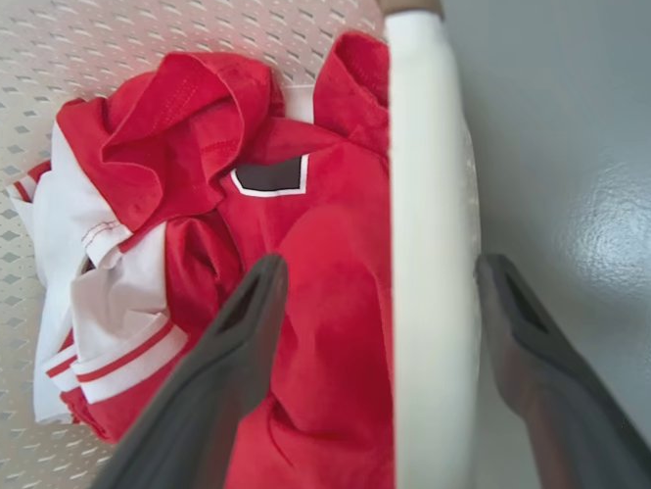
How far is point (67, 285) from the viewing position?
0.215m

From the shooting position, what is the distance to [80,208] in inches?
8.53

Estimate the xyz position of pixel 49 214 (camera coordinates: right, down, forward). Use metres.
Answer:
(-0.126, -0.014, 0.227)

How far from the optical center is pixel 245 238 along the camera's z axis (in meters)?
0.199

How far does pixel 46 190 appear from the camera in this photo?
229 mm

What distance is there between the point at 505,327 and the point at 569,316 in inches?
4.98

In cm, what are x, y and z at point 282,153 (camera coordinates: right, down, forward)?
(-1.6, -3.5, 18.7)

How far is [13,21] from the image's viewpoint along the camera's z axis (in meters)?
0.190

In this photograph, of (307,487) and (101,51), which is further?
(101,51)

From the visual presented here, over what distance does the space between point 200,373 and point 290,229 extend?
0.095m

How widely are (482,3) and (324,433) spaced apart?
18.2 cm

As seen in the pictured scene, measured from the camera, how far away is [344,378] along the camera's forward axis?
0.485 ft

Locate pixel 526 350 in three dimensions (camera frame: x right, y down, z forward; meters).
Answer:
(0.034, 0.018, 0.079)

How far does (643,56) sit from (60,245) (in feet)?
0.842

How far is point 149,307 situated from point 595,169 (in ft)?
0.619

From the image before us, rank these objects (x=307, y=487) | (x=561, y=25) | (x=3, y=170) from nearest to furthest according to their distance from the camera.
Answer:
(x=307, y=487)
(x=561, y=25)
(x=3, y=170)

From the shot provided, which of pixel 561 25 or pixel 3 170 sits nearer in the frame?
pixel 561 25

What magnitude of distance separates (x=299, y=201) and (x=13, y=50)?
140 mm

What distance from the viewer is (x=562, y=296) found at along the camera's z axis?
19.2 centimetres

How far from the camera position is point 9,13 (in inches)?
7.29

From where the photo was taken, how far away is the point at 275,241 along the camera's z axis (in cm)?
18.7

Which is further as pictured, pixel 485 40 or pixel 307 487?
pixel 485 40

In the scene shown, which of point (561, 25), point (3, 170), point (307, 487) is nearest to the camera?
point (307, 487)
